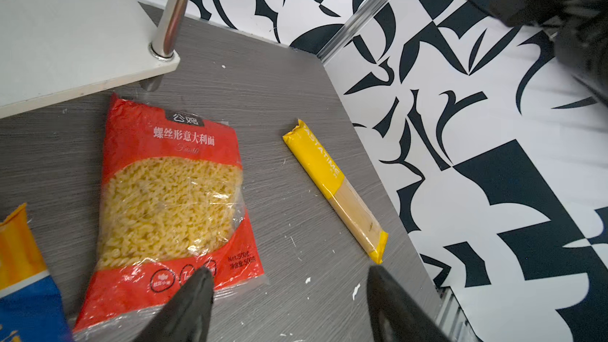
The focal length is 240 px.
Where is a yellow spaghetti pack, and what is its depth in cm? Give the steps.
Pixel: (312, 155)
Endpoints: (292, 129), (383, 252)
Size in pixels = √((383 − 292)² + (252 − 129)²) = 153 px
Physical size ≈ 30.1 cm
Distance = focal length × physical size / size in pixels = 240 × 30.1 / 153 = 47.2 cm
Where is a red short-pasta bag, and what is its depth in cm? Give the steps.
Pixel: (173, 214)
Endpoints: (100, 214), (254, 238)
Size in pixels = √((254 − 100)² + (238 − 214)²) = 156 px
Physical size ≈ 16.6 cm
Distance = focal length × physical size / size in pixels = 240 × 16.6 / 156 = 25.5 cm
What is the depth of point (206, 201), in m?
0.297
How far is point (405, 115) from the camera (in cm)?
70.6
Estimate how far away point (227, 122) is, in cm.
41.2
